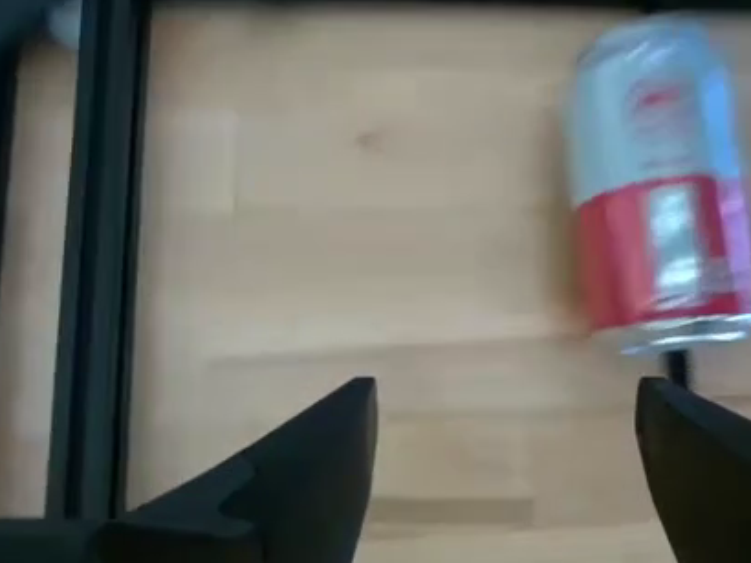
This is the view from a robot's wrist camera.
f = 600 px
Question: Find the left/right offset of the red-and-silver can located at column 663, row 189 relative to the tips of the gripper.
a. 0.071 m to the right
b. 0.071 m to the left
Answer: a

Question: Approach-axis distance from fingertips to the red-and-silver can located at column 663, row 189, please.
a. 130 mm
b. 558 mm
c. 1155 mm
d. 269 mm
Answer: a

